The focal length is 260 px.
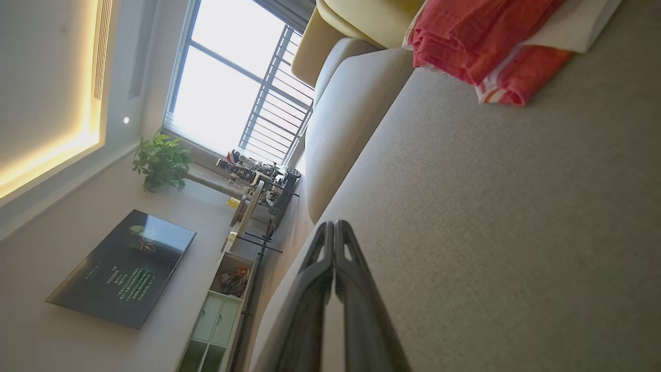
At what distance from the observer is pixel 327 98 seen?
1316mm

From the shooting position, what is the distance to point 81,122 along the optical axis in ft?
9.486

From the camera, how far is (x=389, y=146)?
1.134 feet

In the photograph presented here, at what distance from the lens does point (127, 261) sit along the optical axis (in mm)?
2444

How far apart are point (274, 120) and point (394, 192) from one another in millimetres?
4230

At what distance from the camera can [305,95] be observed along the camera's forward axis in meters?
3.959

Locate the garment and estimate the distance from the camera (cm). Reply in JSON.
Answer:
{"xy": [465, 35], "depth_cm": 18.6}

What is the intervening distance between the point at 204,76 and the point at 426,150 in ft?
14.613

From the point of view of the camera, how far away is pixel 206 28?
11.244ft

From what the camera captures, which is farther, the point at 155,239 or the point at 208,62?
the point at 208,62

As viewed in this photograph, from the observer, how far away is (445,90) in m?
0.274

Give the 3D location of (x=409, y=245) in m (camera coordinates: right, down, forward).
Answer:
(0.071, 0.035, 0.231)

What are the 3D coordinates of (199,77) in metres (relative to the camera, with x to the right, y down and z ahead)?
(-1.983, -1.942, 3.774)

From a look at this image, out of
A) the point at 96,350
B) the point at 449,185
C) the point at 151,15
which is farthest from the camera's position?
the point at 151,15

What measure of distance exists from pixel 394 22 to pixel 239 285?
2727 mm

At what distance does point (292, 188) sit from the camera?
3.359m

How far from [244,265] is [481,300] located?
9.641 ft

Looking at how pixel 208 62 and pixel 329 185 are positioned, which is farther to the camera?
pixel 208 62
